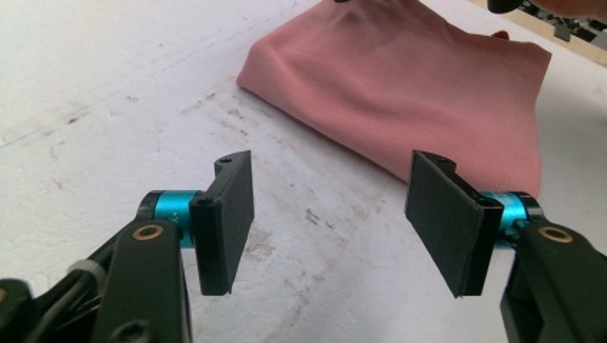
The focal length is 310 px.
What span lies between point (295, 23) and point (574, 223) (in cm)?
22.9

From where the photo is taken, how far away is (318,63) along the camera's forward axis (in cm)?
20.6

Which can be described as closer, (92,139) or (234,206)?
(234,206)

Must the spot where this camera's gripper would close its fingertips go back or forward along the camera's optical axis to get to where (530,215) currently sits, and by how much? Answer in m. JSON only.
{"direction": "back", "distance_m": 0.036}

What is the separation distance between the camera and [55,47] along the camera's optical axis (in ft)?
0.644

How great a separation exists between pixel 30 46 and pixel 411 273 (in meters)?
0.262

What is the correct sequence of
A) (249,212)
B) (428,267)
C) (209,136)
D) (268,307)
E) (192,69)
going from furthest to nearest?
(192,69), (209,136), (428,267), (268,307), (249,212)

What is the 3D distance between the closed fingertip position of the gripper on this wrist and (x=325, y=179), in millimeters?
63

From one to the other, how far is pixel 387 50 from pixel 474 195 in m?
0.178

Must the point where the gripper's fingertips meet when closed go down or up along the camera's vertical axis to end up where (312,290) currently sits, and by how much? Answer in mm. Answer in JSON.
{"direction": "down", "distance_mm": 46}

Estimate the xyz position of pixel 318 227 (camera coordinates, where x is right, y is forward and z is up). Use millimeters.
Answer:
(7, 158, -29)

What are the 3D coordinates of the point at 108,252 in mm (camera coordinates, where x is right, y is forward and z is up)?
(-42, 67, -17)

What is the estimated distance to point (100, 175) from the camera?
0.495 ft

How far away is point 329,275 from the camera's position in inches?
5.68

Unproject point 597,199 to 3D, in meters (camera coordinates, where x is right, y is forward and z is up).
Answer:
(0.203, 0.214, -0.019)

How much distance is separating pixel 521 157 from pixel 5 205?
268 mm

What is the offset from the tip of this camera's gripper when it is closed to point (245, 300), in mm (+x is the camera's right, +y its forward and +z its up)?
(-34, 17, -47)

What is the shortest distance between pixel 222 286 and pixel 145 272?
2.5 cm

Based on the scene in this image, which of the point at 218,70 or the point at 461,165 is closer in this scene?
the point at 461,165

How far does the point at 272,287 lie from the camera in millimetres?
135

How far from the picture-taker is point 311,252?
0.149m

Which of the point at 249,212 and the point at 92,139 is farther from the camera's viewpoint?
the point at 92,139

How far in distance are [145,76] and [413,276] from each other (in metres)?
0.197

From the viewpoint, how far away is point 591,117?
0.912ft

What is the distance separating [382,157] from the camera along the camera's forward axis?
0.183 metres

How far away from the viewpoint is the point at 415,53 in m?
0.232

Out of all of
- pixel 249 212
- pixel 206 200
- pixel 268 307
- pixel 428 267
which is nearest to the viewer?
pixel 206 200
